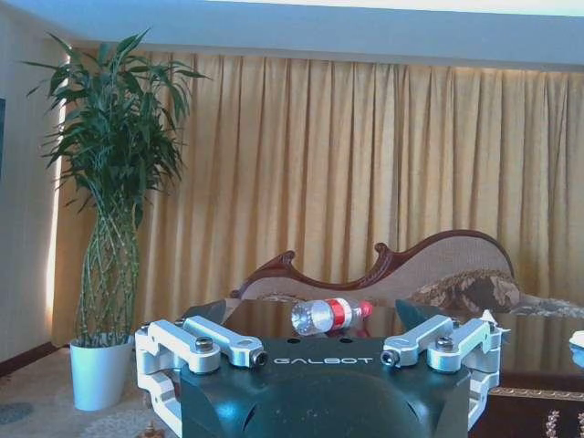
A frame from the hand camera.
6.5 metres — is the spot at [465, 169] closer than that to the camera? Yes or no?
Yes
Tell me if the spot at [279, 116] is farther away than the spot at [365, 286]. Yes or no?
Yes
The spot at [341, 255] and the spot at [91, 272]: which is further from the camera? Answer in a sentence.
The spot at [341, 255] is further.
Which is closest to the camera between the spot at [428, 241] and the spot at [545, 290]? Answer in a sentence.
The nearer one is the spot at [428, 241].
Determine the distance from the spot at [341, 255] to the spot at [465, 169]. Tell me briefly.
Estimated: 1.14 metres.
Distance from the spot at [91, 272] to the spot at [545, 290]? Tell me briefly.
3.01 metres
